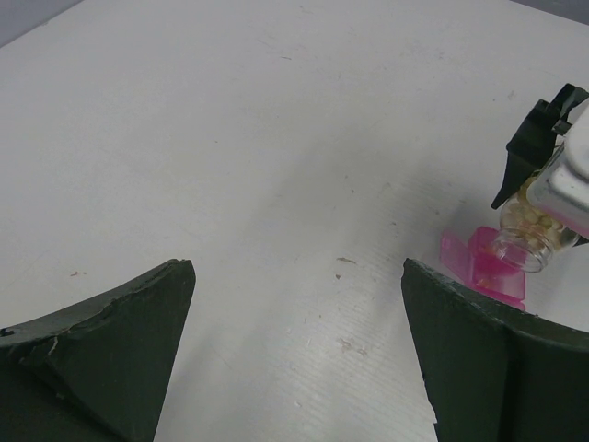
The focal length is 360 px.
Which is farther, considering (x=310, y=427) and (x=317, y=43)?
(x=317, y=43)

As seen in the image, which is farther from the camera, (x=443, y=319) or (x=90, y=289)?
(x=90, y=289)

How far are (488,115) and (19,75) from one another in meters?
0.52

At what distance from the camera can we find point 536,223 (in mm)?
244

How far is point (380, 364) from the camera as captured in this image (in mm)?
256

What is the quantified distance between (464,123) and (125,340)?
1.270 feet

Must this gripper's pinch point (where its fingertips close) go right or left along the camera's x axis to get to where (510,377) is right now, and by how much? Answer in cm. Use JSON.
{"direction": "right", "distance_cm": 4.4}

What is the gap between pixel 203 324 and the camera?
0.27m

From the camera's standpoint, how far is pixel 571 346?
0.06 m

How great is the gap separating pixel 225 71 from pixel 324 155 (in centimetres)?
16.1

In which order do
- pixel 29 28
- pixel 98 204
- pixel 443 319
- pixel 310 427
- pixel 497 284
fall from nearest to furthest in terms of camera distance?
pixel 443 319, pixel 310 427, pixel 497 284, pixel 98 204, pixel 29 28

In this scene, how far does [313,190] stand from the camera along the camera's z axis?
0.33 metres

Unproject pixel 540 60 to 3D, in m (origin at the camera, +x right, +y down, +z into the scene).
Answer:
(0.302, -0.202, 0.438)

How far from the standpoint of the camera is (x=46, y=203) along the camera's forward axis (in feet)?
1.03

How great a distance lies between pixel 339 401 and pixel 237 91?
31.8 cm

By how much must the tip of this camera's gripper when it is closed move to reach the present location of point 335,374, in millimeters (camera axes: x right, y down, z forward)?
(28, 87, 103)

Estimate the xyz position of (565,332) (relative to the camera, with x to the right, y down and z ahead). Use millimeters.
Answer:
(58, 23, 77)

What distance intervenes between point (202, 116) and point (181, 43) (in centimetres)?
12.9

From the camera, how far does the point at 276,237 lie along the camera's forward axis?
1.001 ft

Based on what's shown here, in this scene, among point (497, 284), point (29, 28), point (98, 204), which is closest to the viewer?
point (497, 284)

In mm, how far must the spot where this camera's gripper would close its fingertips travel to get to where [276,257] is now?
147

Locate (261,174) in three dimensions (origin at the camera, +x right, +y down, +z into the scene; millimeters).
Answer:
(-31, -47, 337)

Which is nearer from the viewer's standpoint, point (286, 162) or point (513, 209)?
point (513, 209)

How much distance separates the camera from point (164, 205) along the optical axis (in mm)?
317

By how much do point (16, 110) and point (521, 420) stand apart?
1.559 ft

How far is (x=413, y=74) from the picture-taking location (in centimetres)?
41.7

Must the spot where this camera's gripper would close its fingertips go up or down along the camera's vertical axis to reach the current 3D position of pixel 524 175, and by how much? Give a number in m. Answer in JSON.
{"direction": "up", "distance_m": 0.050}
